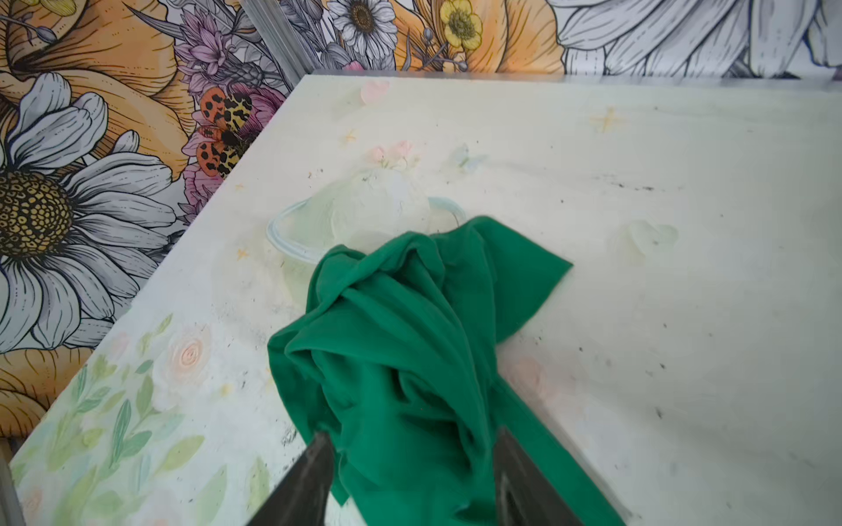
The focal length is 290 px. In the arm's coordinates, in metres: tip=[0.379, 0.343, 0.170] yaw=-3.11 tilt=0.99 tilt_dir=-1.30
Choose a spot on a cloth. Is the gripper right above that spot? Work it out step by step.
Cloth: at (384, 364)
Where the gripper would land: (464, 441)
Error right in the image: about -0.040 m
Error up in the image: about 0.039 m
Image right, in the arm's axes = (cos(yaw), sin(yaw)) = (cos(-3.11), sin(-3.11)) = (-1.000, -0.032)
Image up, in the arm's axes = (-sin(yaw), cos(yaw)) = (0.032, -1.000)
Move = error right * image right + error up * image up = -0.040 * (-1.000, -0.032) + 0.039 * (0.032, -1.000) = (0.041, -0.038) m
Target = tip + move = (0.379, 0.343) + (0.041, -0.038) = (0.420, 0.305) m
Distance to move = sqrt(0.041^2 + (-0.038)^2) = 0.056 m
Lined up (within 0.02 m)? 0.056 >= 0.02, so no
